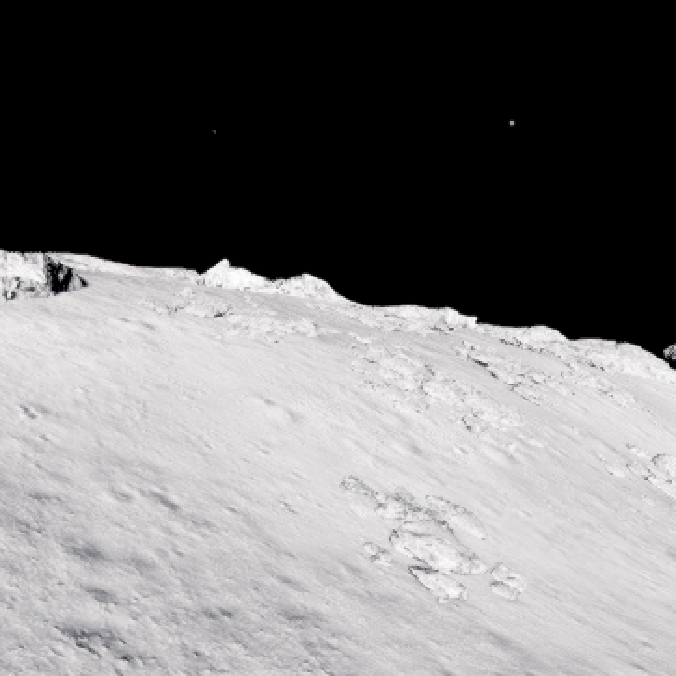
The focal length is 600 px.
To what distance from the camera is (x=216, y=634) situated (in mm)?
9685

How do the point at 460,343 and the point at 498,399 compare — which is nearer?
the point at 498,399

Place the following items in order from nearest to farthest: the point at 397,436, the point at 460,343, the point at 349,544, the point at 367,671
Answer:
the point at 367,671 < the point at 349,544 < the point at 397,436 < the point at 460,343

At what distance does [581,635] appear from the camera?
1438 cm

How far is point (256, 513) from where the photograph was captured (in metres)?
14.5

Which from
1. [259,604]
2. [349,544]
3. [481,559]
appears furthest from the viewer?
[481,559]

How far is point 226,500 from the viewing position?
14637 millimetres

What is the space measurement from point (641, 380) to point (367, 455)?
1757 inches

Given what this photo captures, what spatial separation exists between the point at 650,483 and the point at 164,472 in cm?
2269

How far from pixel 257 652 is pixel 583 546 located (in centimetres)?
1357

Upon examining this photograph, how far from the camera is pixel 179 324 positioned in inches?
1083

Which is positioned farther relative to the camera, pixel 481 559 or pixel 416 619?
pixel 481 559

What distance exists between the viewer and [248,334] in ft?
93.3

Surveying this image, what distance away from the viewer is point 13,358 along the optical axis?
19059 millimetres

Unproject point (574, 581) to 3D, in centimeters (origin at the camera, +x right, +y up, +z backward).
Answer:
(655, -694, -1718)

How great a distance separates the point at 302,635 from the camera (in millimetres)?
10546

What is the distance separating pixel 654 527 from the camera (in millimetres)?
23145

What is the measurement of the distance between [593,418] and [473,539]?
70.7 ft

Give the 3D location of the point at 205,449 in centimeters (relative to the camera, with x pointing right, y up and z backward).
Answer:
(-393, -335, -1700)

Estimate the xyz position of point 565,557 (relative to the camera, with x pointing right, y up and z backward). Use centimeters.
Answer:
(671, -668, -1836)

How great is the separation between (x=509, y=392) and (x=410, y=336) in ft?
24.8

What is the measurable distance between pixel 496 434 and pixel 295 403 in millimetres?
9198
